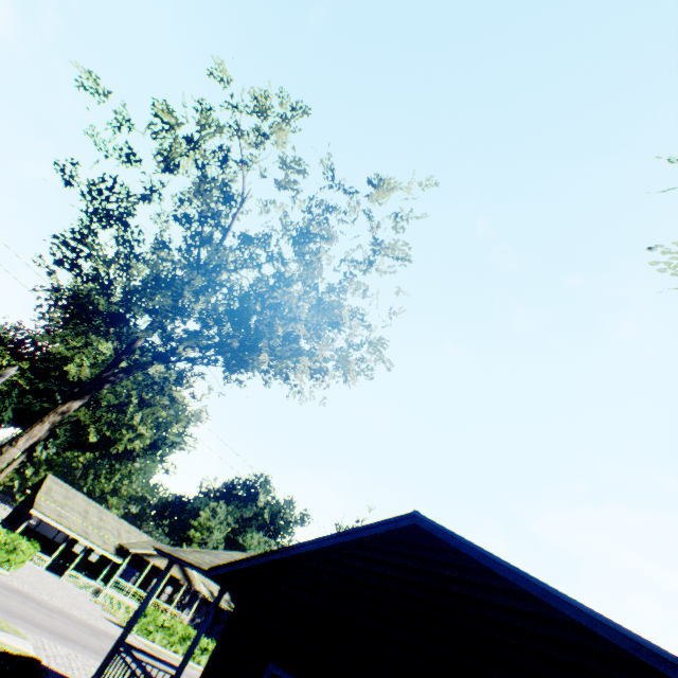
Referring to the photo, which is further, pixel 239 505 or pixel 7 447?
pixel 239 505

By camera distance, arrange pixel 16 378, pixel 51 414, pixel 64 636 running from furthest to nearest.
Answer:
1. pixel 16 378
2. pixel 64 636
3. pixel 51 414

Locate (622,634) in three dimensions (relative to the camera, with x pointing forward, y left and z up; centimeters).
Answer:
(407, -341, -355)

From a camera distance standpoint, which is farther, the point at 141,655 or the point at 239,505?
the point at 239,505

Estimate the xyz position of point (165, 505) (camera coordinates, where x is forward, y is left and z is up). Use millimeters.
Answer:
(76875, 39278, -37837)

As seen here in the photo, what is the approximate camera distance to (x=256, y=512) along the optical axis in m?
79.5

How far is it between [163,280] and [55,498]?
130 feet

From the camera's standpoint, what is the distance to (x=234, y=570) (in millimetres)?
9086

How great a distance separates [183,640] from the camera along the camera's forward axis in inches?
1152

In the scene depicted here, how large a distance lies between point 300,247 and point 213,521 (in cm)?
7104

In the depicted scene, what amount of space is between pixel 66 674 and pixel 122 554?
30151mm

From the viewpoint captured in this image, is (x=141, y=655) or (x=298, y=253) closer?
(x=298, y=253)

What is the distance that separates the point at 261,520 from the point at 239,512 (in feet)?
16.7

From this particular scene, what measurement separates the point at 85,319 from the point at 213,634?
54953 millimetres

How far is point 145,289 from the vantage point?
9.98 metres

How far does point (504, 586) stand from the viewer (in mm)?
5617

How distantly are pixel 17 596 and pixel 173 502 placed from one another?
6107cm

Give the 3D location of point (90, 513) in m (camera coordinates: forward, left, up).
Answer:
(39.56, 28.99, -20.34)

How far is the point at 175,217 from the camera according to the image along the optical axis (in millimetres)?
13359

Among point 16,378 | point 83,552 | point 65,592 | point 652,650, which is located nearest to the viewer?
point 652,650

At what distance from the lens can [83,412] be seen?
2992 cm

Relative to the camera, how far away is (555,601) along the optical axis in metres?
4.70

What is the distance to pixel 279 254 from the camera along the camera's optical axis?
45.6ft
